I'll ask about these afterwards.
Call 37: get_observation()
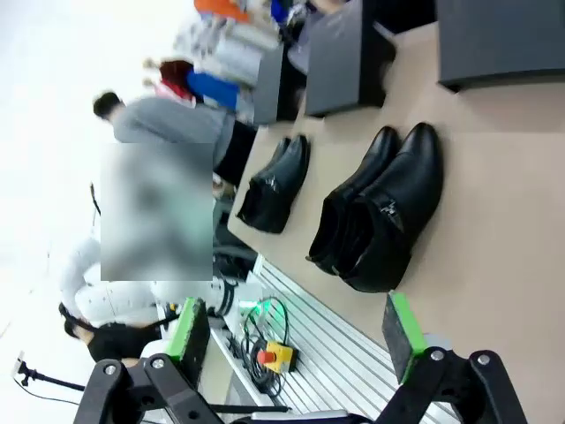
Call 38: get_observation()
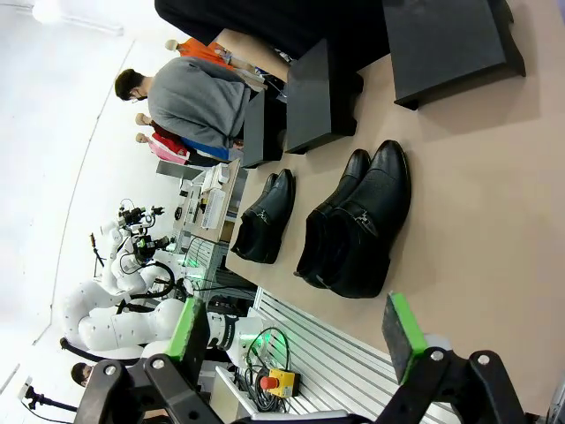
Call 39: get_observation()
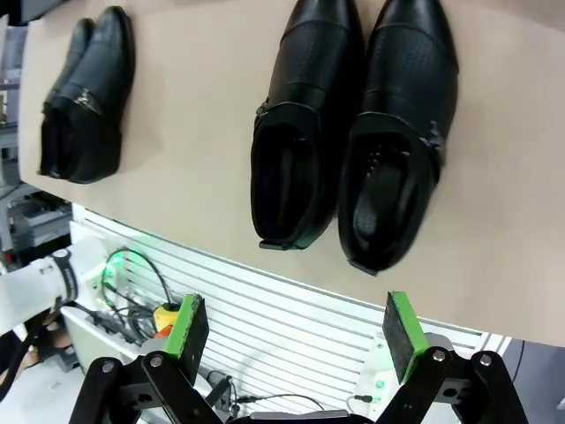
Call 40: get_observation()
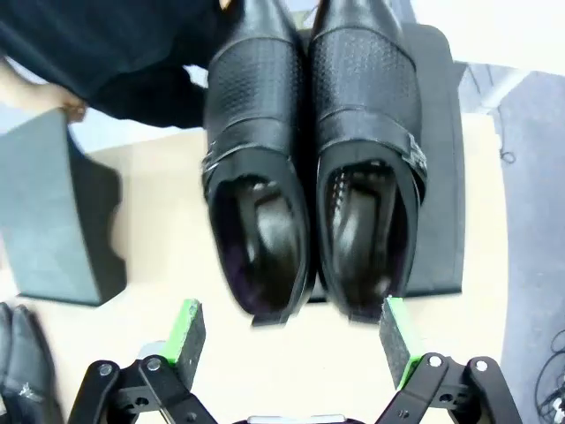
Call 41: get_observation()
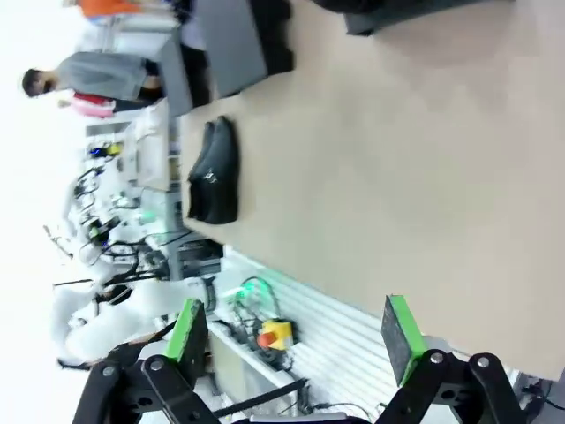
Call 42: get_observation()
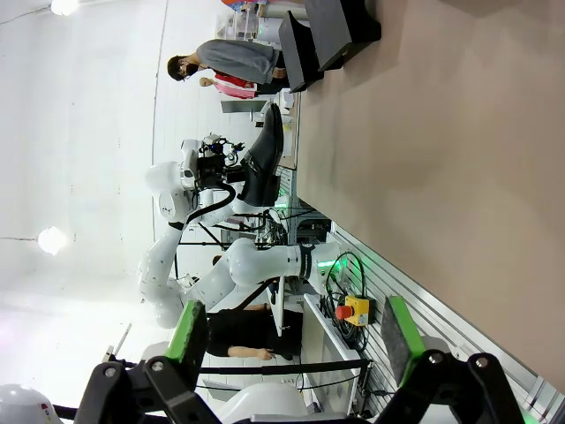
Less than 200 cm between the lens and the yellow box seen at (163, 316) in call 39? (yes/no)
Yes.
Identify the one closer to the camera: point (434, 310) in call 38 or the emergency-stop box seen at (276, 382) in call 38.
point (434, 310) in call 38
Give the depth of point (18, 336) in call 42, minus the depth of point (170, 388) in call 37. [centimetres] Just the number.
252.3
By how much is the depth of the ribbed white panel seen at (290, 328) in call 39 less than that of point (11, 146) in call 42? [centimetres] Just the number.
292.9
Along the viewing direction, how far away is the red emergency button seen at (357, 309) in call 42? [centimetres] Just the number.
83.6
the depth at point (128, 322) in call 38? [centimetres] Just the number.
89.4
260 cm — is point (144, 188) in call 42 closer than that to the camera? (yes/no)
No.
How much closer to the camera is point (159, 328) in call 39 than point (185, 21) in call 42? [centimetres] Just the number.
338.1
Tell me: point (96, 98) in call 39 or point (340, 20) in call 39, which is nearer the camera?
point (340, 20) in call 39
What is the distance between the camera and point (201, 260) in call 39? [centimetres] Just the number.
61.2
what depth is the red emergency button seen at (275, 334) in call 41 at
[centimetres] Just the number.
85.3
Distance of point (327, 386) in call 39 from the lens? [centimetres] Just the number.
57.2
